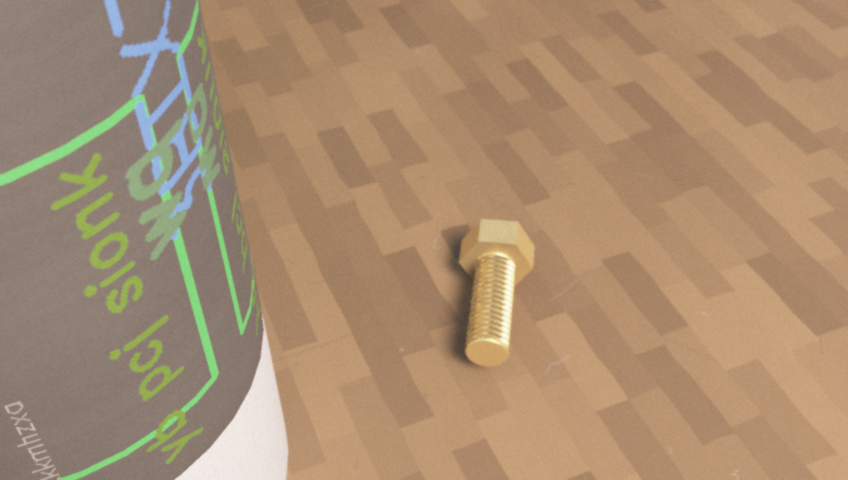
The bolt at (494, 278) and point (476, 102) are 8.6 centimetres apart.
Relative to the camera, point (154, 149) sits at a depth of 12.0 centimetres.
Of the bolt at (494, 278) and point (194, 315), the one with the larger depth is the bolt at (494, 278).
Measured from the camera, point (355, 263) is 24.4 centimetres away.
Between point (476, 102) and point (176, 89), the more distant from the lens is point (476, 102).
Ranking point (164, 199) and point (596, 343) by depth, the farther comes out as point (596, 343).
